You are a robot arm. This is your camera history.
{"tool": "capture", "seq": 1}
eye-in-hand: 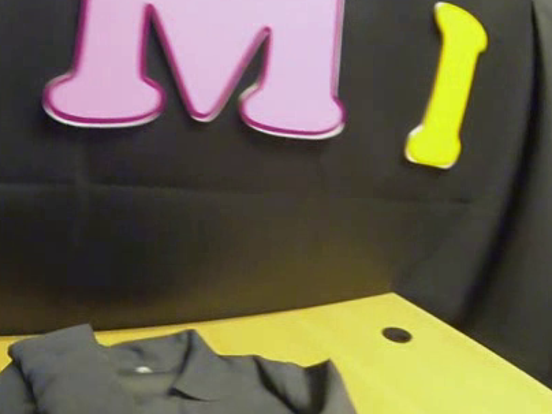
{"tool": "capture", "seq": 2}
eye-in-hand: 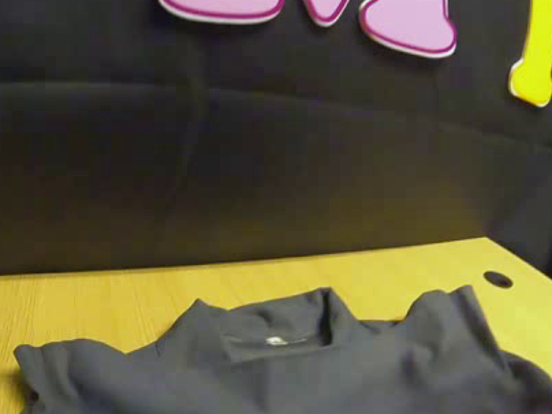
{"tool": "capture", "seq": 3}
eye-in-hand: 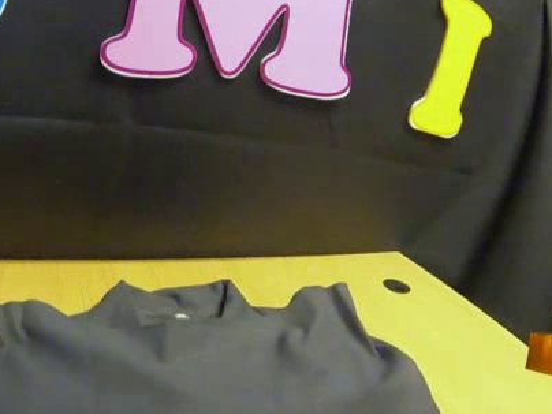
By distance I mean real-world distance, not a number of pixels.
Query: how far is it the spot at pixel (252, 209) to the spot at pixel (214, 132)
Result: 161 mm
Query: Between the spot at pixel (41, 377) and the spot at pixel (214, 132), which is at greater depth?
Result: the spot at pixel (214, 132)
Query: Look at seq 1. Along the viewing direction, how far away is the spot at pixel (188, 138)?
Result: 448 mm
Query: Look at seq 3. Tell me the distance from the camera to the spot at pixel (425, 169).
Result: 797 mm
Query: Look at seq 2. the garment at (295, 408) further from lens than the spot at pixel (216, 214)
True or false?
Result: false
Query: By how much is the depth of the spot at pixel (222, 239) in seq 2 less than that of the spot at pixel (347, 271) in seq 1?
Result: 166 mm
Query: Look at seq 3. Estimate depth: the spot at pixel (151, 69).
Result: 483 mm
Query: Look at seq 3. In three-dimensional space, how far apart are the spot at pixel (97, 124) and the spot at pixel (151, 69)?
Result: 102 mm
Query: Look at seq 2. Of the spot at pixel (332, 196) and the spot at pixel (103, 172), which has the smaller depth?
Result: the spot at pixel (103, 172)
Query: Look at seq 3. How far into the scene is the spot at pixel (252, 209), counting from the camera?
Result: 673 mm
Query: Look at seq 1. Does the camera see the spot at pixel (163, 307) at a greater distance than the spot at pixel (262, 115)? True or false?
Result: true
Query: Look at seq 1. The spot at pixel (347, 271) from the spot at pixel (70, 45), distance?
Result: 529 mm
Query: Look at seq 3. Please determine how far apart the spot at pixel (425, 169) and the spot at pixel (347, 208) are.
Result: 190 mm
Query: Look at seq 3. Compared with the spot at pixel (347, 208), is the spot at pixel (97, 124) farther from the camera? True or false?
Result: false
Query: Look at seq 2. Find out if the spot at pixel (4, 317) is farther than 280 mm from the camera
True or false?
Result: true
